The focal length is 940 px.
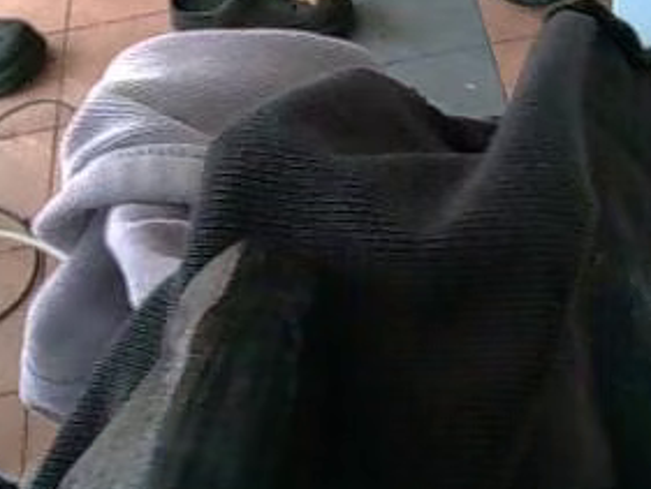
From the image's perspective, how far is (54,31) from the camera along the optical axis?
128.3cm

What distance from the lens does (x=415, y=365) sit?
0.093 m

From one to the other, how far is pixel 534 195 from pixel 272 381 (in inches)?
1.37

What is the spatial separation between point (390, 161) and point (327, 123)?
0.042ft

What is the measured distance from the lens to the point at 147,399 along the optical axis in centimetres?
7.4

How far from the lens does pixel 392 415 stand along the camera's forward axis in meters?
0.092

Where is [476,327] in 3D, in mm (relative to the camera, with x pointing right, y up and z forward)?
(15, -8, 92)

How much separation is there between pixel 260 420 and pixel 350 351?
2.3cm

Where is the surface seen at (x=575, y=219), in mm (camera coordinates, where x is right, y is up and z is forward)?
(25, 3, 92)

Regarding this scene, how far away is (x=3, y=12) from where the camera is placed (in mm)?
1324

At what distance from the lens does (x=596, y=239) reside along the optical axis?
9.3 centimetres

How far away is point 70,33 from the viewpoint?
4.177ft

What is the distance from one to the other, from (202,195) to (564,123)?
0.134 feet

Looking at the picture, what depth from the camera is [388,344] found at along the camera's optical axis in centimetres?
9.3

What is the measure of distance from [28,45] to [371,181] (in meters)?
1.217

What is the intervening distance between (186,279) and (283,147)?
0.059 feet

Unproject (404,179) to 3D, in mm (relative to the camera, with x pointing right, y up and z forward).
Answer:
(8, 7, 101)

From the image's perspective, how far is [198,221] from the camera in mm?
103
